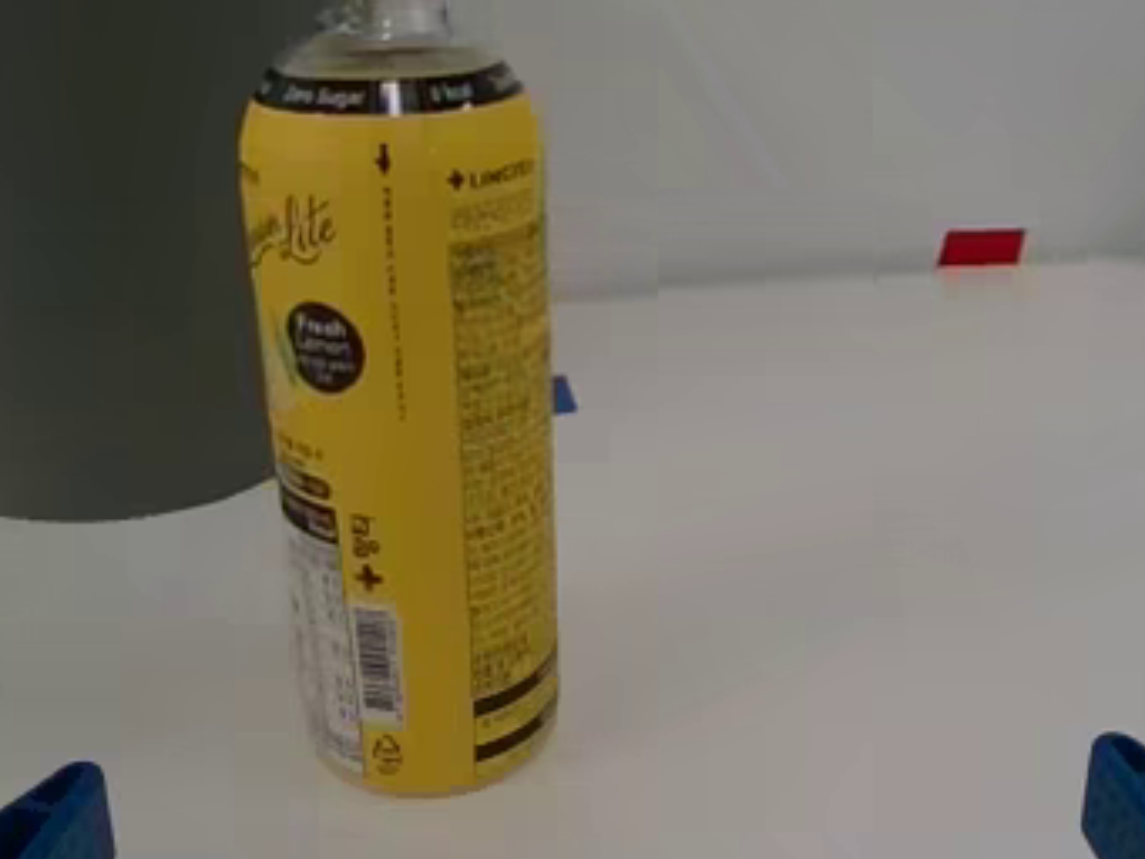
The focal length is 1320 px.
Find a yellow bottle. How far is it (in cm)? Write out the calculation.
Pixel: (404, 337)
Endpoints: (261, 335), (549, 321)
Size in pixels = √((549 - 261)² + (335 - 321)²) = 288 px
Actual size ≈ 6.0 cm
Depth = focal length · actual size / size in pixels = 1320 · 6.0 / 288 = 27.5 cm
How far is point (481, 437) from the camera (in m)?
0.28
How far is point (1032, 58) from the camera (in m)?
0.62
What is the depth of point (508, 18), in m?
0.56
